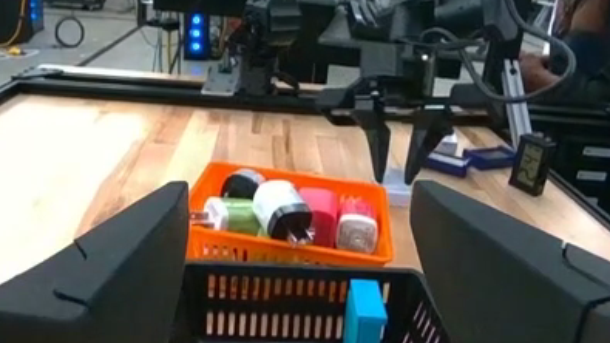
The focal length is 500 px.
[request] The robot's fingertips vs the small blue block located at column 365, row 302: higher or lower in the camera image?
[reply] In the camera image, the robot's fingertips appear higher than the small blue block located at column 365, row 302.
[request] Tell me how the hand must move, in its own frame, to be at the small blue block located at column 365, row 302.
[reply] Shift 4.9 cm right, 13.8 cm down and 12.7 cm forward.
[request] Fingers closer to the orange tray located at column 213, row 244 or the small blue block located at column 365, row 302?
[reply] The small blue block — that one's closer.
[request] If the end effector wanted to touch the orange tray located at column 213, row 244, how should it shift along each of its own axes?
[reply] Using the gripper's own axes, the move from the fingertips to the orange tray located at column 213, row 244 is 4.0 cm left, 14.4 cm down and 18.9 cm forward.
